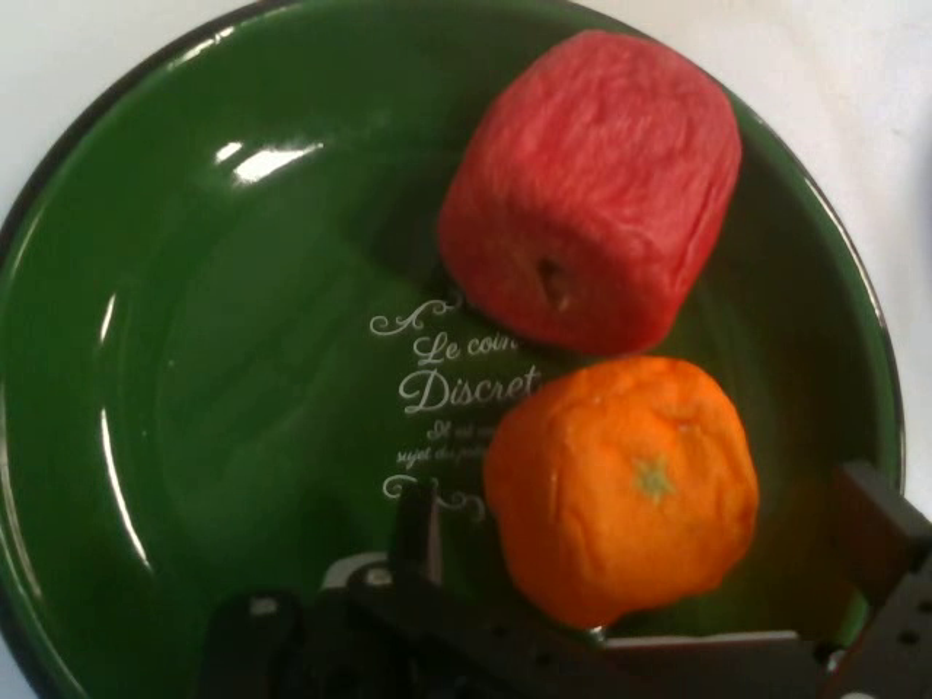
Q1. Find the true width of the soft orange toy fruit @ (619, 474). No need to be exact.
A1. 6 cm

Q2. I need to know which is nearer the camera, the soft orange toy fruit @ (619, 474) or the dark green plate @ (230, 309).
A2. the soft orange toy fruit

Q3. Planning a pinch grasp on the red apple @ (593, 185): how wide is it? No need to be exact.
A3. 6 cm

